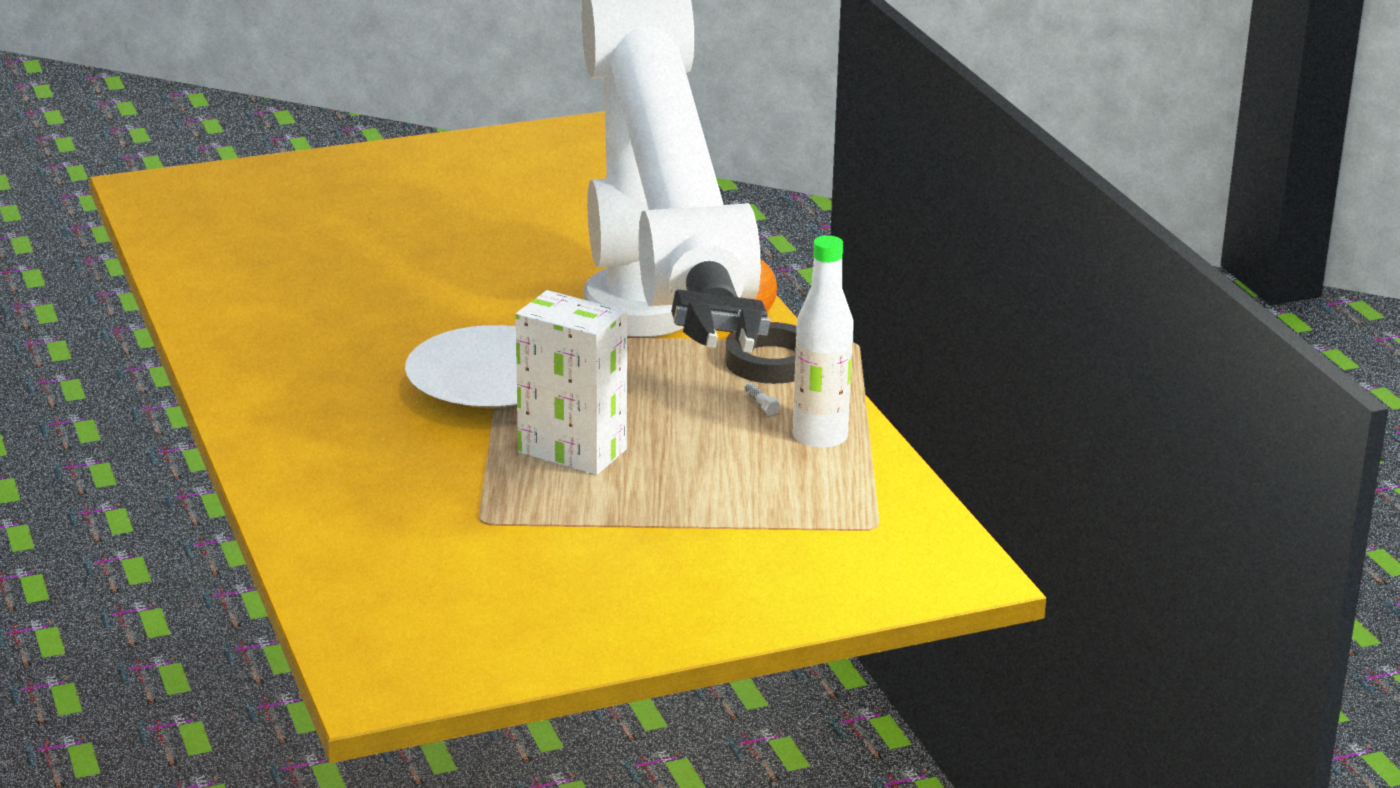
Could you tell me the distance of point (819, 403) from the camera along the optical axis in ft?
9.344

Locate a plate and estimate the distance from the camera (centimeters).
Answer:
(468, 366), 301.5 centimeters

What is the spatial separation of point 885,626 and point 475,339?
0.706 meters

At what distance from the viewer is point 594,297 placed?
3.105m

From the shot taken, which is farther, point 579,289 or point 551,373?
point 579,289

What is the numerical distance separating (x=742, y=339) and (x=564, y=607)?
0.316 m

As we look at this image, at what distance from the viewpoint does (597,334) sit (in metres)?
2.734

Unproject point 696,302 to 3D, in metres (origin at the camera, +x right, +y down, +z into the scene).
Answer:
(-0.004, -0.091, 2.655)

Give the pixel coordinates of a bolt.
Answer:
(764, 400)

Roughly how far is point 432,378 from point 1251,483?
911 mm

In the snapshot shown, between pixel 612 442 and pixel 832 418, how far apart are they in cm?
23.9

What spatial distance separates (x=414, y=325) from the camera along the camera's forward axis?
3.116m

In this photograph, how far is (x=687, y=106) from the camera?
2907 millimetres

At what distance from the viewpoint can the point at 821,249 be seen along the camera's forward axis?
9.119 feet

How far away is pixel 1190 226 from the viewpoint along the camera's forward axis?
533.9 centimetres

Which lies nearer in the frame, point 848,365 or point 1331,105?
point 848,365

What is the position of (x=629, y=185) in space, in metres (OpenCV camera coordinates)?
(-0.081, -0.238, 3.039)

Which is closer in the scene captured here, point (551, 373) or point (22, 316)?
point (551, 373)

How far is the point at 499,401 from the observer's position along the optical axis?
2944 mm
